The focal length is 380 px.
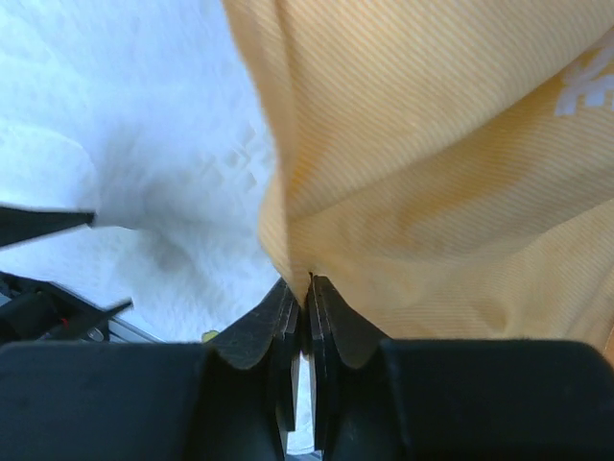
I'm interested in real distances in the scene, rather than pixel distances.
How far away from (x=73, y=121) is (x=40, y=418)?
0.40 m

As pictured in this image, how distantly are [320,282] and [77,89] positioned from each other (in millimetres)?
334

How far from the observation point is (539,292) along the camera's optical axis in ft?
0.94

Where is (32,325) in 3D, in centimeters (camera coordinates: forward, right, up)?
(47.2, -34.5, -12.1)

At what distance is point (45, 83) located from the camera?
13.51 inches

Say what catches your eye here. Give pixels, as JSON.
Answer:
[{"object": "pillow", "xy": [145, 115]}, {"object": "orange fabric", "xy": [432, 144]}]

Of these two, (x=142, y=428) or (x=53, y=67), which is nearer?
(x=142, y=428)

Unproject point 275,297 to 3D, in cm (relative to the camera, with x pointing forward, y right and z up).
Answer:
(11.2, -0.9, -2.0)

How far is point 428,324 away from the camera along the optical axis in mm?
295

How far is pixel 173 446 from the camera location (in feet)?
0.09

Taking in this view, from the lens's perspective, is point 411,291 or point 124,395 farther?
point 411,291

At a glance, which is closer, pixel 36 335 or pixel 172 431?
pixel 172 431

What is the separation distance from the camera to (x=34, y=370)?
3.2 centimetres

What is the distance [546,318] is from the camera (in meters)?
0.29

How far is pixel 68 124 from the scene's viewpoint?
0.36m

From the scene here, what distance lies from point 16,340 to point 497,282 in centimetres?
53.6

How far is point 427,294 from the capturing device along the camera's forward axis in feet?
0.94

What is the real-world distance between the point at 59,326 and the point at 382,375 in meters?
0.57
